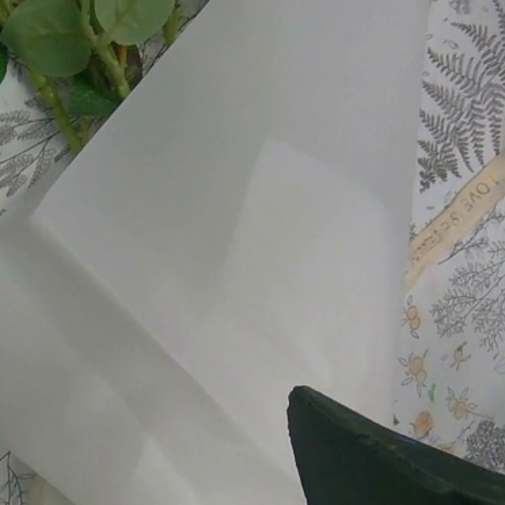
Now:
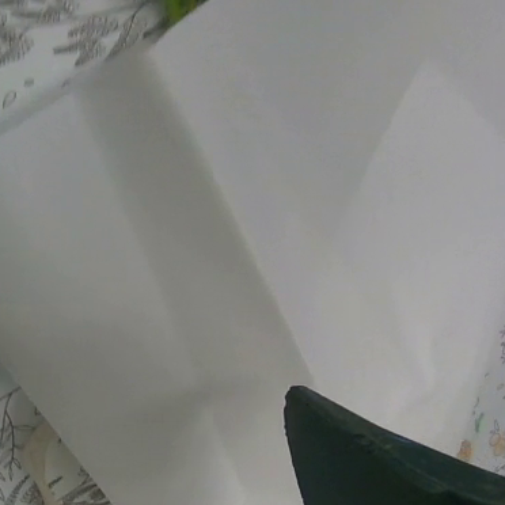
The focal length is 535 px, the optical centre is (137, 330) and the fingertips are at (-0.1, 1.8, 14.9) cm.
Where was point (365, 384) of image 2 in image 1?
[273, 394]
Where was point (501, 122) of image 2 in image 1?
[344, 164]
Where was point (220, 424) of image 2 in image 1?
[161, 445]
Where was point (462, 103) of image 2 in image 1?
[306, 159]
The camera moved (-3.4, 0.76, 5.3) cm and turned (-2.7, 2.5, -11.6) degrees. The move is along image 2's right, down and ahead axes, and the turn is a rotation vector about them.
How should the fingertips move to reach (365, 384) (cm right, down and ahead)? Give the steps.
Match in image 1: (273, 394)
Lens distortion: small
Without the rotation = (273, 394) rotated by (2.7, -2.5, 11.6) degrees = (235, 391)
Shift in x = 235 - 365 = -130 px
Pixels from centre = 235 - 137 = 98 px
Depth = (focal length * move right - pixels from centre * move ahead) / shift = (535 * (-3.4) - 98 * 5.3) / (-130) = (-1819 - 519.4) / (-130) = -2338.4 / (-130) = 18.0 cm
Right of the camera = (x - centre x) * depth / focal length = (365 - 137) * 18.0 / 535 = 7.7 cm
Down from the camera = (y - centre y) * depth / focal length = (384 - 330) * 18.0 / 535 = 1.8 cm
From the fingertips = (right, down, depth) - fingertips = (7.7, 1.8, 18.0) - (-0.1, 1.8, 14.9) = (7.8, 0.0, 3.1) cm
Would the fingertips close on that exact spot? no
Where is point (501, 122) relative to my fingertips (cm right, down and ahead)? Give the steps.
Match in image 1: (344, 164)
Lens distortion: small
Without the rotation = (344, 164) rotated by (2.7, -2.5, 11.6) degrees = (352, 182)
Shift in x = 352 - 501 = -149 px
Pixels from centre = 352 - 137 = 215 px
Depth = (focal length * move right - pixels from centre * move ahead) / shift = (535 * (-3.4) - 215 * 5.3) / (-149) = (-1819 - 1139.5) / (-149) = -2958.5 / (-149) = 19.9 cm
Right of the camera ≈ 13.8 cm
Down from the camera ≈ -7.9 cm
From the fingertips = (right, down, depth) - fingertips = (13.8, -7.9, 19.9) - (-0.1, 1.8, 14.9) = (13.9, -9.7, 5.0) cm
Would the fingertips close on that exact spot? no
